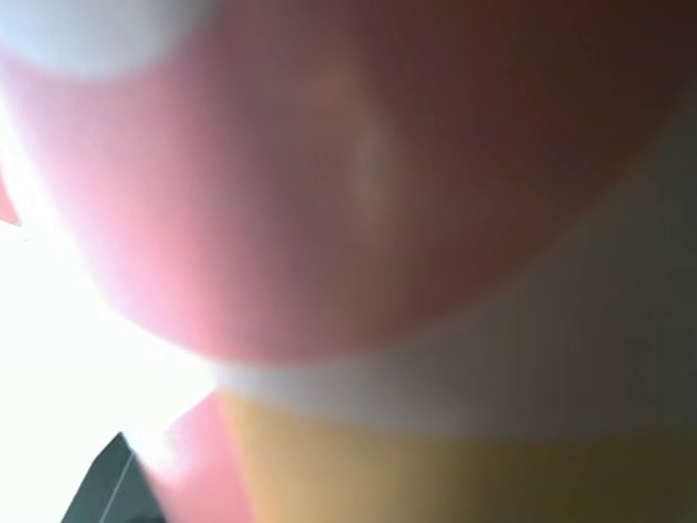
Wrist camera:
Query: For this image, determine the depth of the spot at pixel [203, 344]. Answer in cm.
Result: 6.2
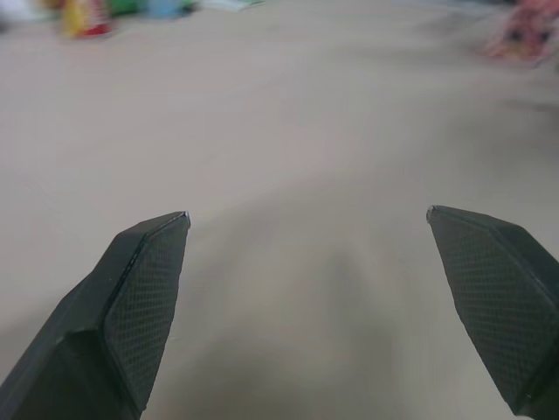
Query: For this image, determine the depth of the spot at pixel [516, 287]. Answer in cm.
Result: 6.5
